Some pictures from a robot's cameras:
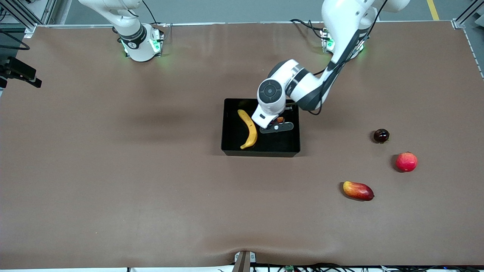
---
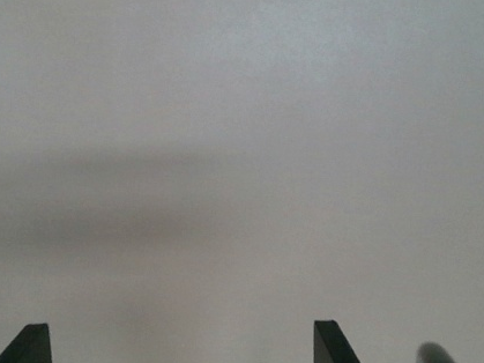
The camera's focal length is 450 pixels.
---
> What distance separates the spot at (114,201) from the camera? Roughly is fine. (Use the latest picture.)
25 in
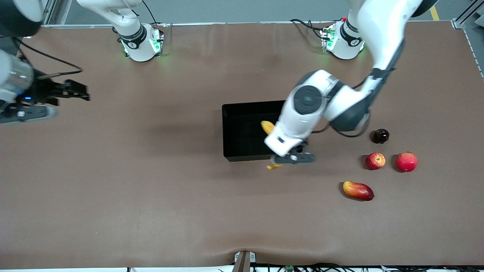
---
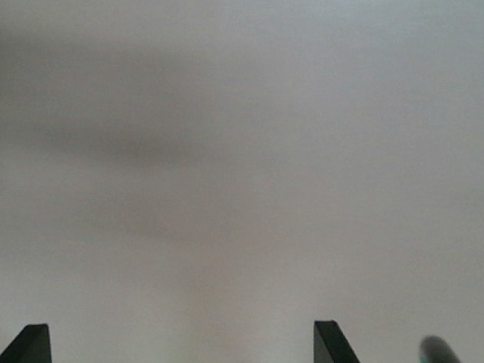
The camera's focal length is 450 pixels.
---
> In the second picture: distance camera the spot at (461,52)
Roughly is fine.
24 in
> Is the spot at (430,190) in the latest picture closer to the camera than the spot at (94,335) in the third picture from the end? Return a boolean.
true
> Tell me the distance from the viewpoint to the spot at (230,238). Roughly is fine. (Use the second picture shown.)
26 in
